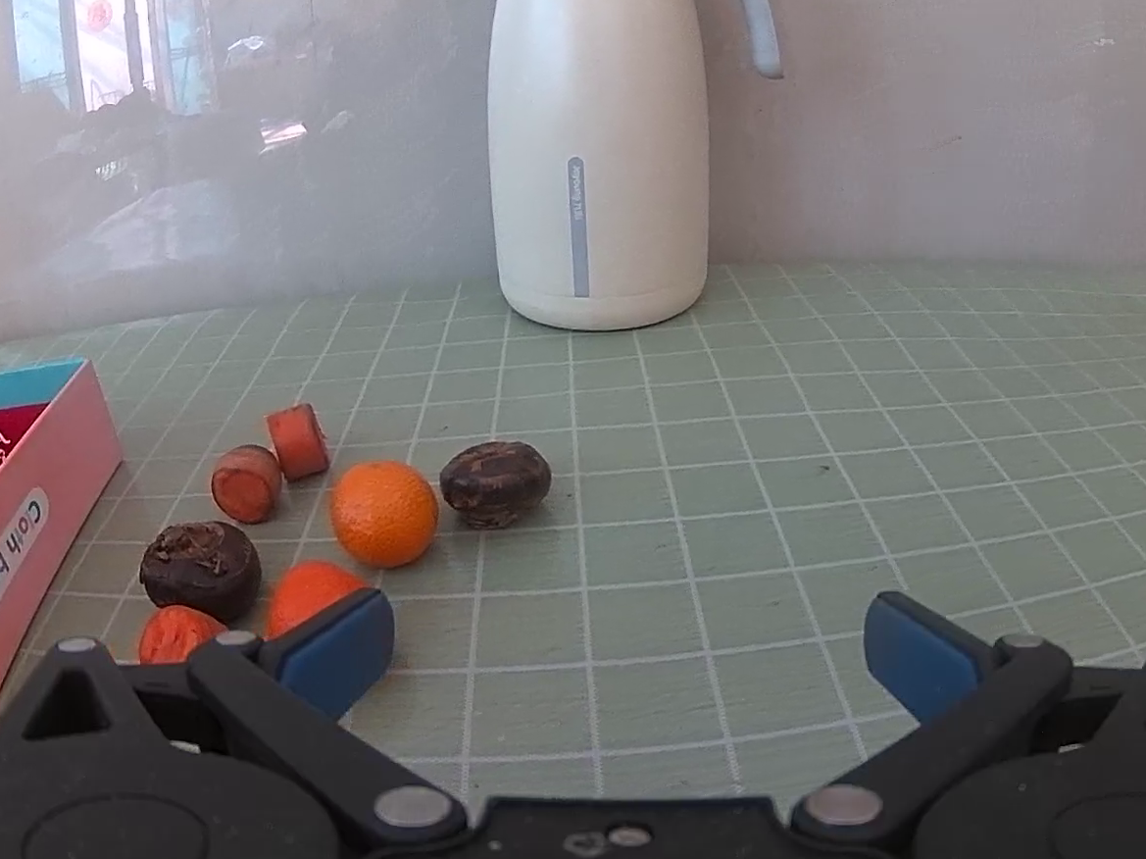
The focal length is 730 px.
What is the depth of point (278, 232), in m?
0.492
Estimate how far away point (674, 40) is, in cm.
35.2
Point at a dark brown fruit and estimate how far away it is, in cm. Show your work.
Position in the image: (492, 482)
Opposite edges: (454, 509), (538, 452)
Size in the image = sqrt((538 - 454)^2 + (509 - 452)^2) = 102 px
True size ≈ 3.8 cm
Distance = focal length * true size / size in the image = 730 * 3.8 / 102 = 27.2 cm
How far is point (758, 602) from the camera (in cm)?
23.8
